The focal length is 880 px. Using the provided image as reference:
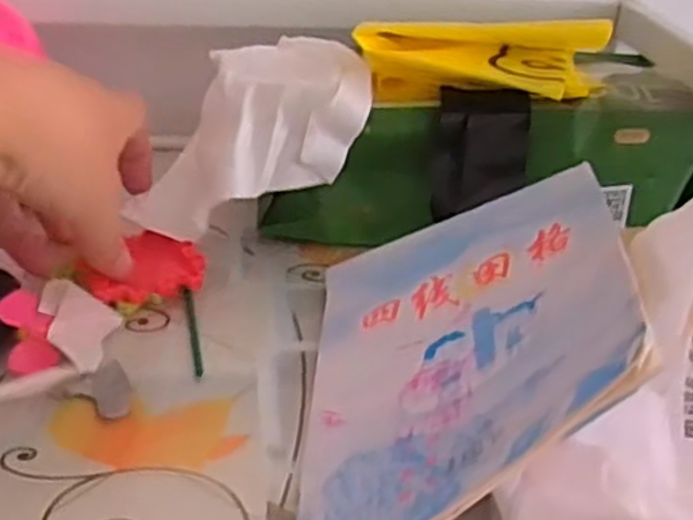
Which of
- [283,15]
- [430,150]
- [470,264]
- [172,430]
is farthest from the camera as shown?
[283,15]

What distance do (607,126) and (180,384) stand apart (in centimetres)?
23.9

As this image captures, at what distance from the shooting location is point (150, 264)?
414 mm

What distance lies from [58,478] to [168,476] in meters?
0.038

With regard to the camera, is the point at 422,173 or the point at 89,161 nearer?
the point at 89,161

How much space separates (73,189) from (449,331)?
15.3 cm

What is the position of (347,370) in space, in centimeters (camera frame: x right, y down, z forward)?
(0.1, 4.4, 34.7)

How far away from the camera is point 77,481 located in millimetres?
306

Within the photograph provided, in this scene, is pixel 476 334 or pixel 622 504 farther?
pixel 476 334

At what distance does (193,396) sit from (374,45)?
181mm

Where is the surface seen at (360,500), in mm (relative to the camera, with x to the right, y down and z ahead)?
(4, 77, 281)

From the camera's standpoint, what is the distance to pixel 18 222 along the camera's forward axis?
39.8cm

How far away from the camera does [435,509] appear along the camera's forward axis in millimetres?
250

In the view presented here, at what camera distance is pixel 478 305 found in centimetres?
34.1

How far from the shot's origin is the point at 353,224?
17.58 inches

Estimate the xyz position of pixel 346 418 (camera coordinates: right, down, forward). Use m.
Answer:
(0.000, 0.057, 0.320)

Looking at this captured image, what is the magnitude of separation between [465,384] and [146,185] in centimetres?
21.2

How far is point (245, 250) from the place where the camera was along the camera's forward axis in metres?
0.443

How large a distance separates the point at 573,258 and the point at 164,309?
0.594 ft

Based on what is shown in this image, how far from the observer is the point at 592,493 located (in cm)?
25.1

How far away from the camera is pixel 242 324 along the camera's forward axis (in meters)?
0.391

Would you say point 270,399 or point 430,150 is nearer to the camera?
point 270,399

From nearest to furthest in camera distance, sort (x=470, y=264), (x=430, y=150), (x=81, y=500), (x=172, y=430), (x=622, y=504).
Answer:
(x=622, y=504) → (x=81, y=500) → (x=172, y=430) → (x=470, y=264) → (x=430, y=150)
